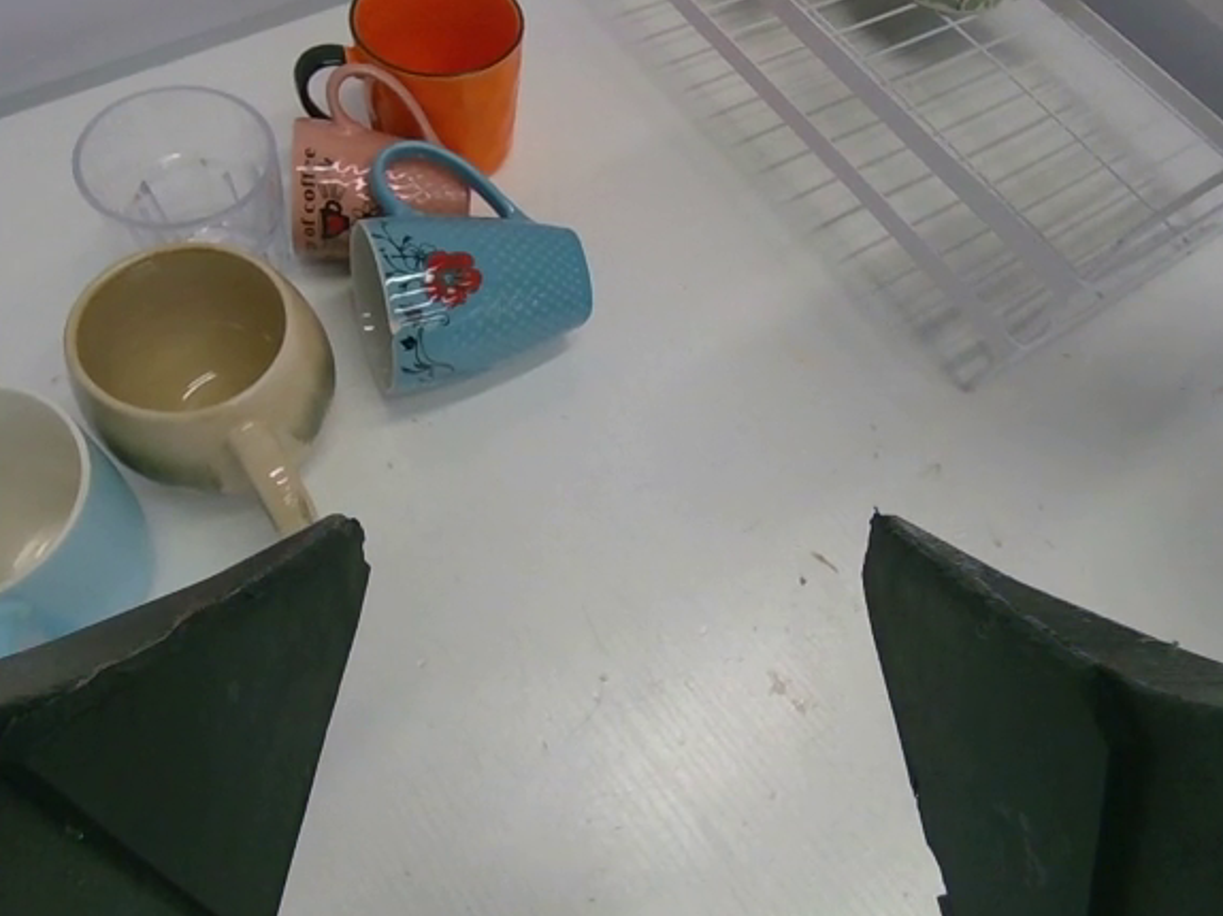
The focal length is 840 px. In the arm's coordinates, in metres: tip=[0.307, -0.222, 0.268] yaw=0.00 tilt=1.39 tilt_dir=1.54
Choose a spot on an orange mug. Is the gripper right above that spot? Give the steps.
Orange mug: at (437, 26)
Spot straight below the gripper: (536, 743)
Gap right in the image ≈ -0.082 m
Gap up in the image ≈ 0.369 m
Image right, in the arm's axes = (cos(yaw), sin(yaw)) = (cos(0.00), sin(0.00)) = (1.000, 0.000)
Image up, in the arm's axes = (-sin(yaw), cos(yaw)) = (0.000, 1.000)
Move = gap right * image right + gap up * image up = -0.082 * (1.000, 0.000) + 0.369 * (0.000, 1.000) = (-0.082, 0.369) m
Target = tip + move = (0.307, -0.222) + (-0.082, 0.369) = (0.225, 0.147) m
Distance to move = sqrt((-0.082)^2 + 0.369^2) = 0.378 m
Lined up (within 0.02 m)? 0.378 >= 0.02, so no
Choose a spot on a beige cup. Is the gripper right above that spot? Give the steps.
Beige cup: at (201, 367)
Spot straight below the gripper: (536, 743)
Gap right in the image ≈ -0.169 m
Gap up in the image ≈ 0.157 m
Image right, in the arm's axes = (cos(yaw), sin(yaw)) = (cos(0.00), sin(0.00)) = (1.000, 0.000)
Image up, in the arm's axes = (-sin(yaw), cos(yaw)) = (0.000, 1.000)
Move = gap right * image right + gap up * image up = -0.169 * (1.000, 0.000) + 0.157 * (0.000, 1.000) = (-0.169, 0.157) m
Target = tip + move = (0.307, -0.222) + (-0.169, 0.157) = (0.138, -0.065) m
Distance to move = sqrt((-0.169)^2 + 0.157^2) = 0.231 m
Lined up (within 0.02 m)? 0.231 >= 0.02, so no
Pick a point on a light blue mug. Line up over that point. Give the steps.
Light blue mug: at (457, 295)
Spot straight below the gripper: (536, 743)
Gap right in the image ≈ -0.050 m
Gap up in the image ≈ 0.175 m
Image right, in the arm's axes = (cos(yaw), sin(yaw)) = (cos(0.00), sin(0.00)) = (1.000, 0.000)
Image up, in the arm's axes = (-sin(yaw), cos(yaw)) = (0.000, 1.000)
Move = gap right * image right + gap up * image up = -0.050 * (1.000, 0.000) + 0.175 * (0.000, 1.000) = (-0.050, 0.175) m
Target = tip + move = (0.307, -0.222) + (-0.050, 0.175) = (0.257, -0.047) m
Distance to move = sqrt((-0.050)^2 + 0.175^2) = 0.182 m
Lined up to begin with (within 0.02 m)? 0.182 >= 0.02, so no
